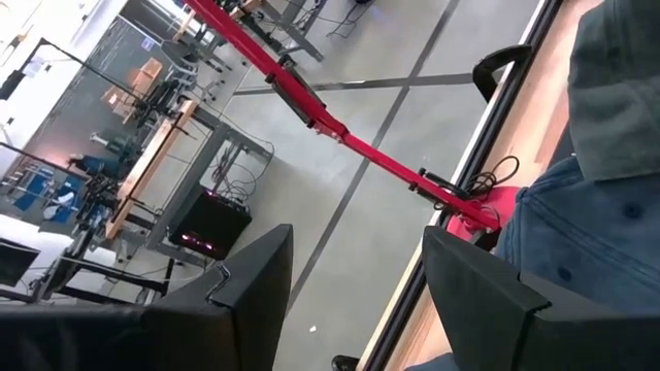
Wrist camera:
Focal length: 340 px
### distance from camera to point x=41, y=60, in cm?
That's 328.4 cm.

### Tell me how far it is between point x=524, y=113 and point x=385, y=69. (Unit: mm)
~2070 mm

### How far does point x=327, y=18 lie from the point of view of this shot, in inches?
About 140.6 in.

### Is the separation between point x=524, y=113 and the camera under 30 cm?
No

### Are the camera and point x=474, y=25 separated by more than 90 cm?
Yes

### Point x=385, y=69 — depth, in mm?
That's 2451 mm.

